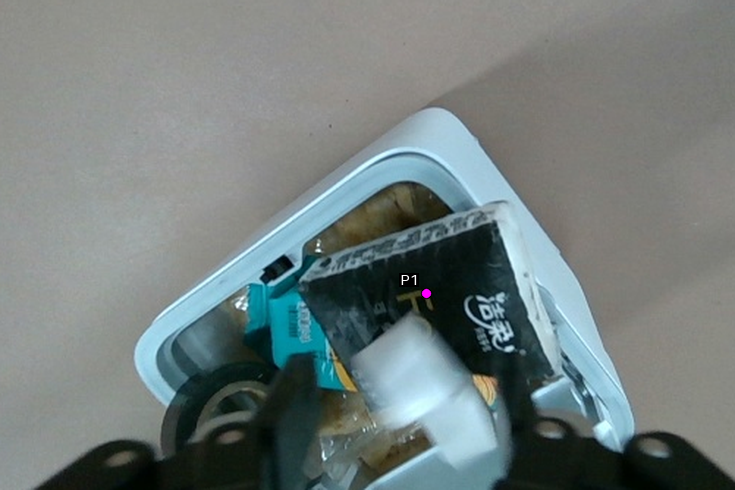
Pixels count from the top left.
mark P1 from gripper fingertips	27 millimeters.
